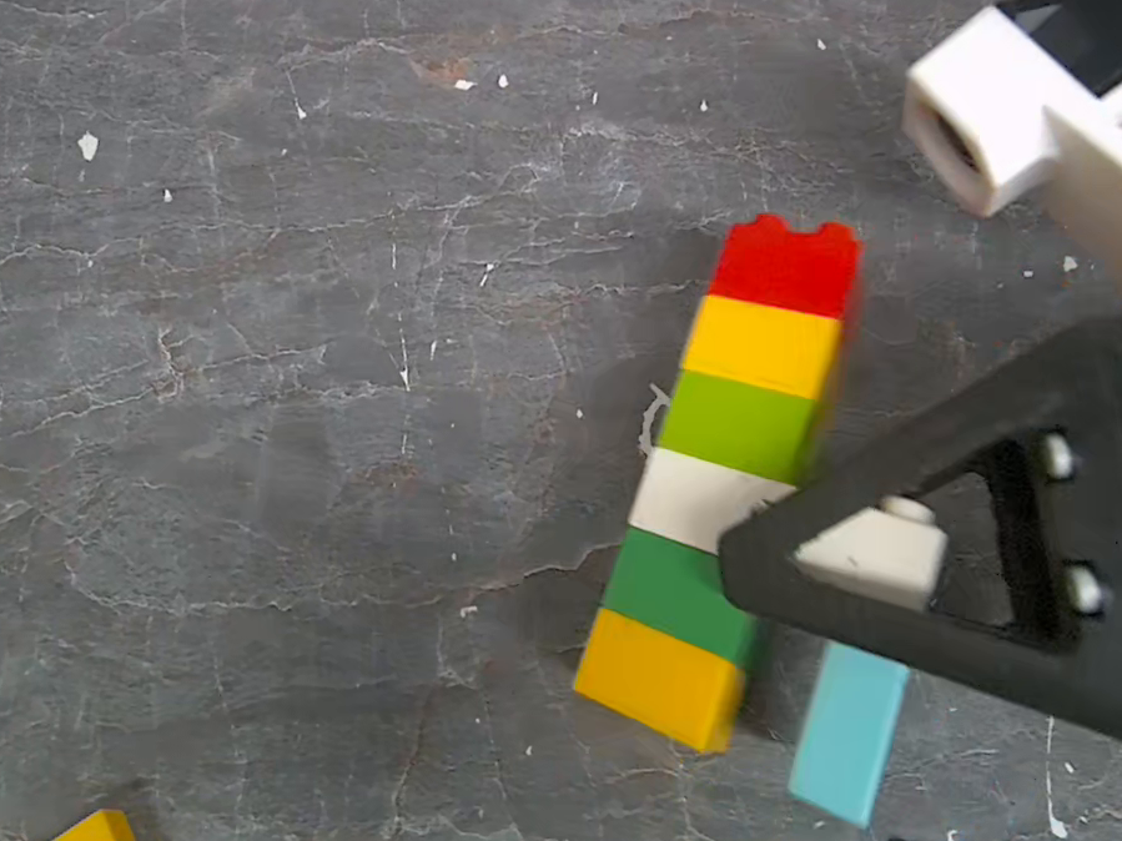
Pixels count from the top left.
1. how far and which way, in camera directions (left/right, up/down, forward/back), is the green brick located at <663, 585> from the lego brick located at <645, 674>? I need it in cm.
0.5 to the right, 1.8 up and 0.6 forward
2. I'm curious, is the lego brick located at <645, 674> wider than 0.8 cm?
yep
